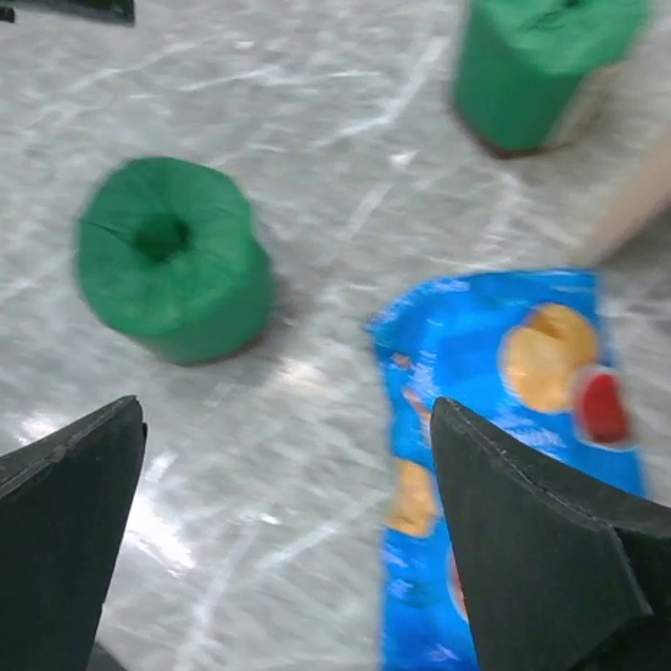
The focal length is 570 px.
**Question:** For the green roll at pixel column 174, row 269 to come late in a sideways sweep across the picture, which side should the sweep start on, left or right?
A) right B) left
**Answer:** A

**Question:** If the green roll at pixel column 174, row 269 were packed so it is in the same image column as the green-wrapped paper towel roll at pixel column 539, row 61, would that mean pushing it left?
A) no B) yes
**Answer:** A

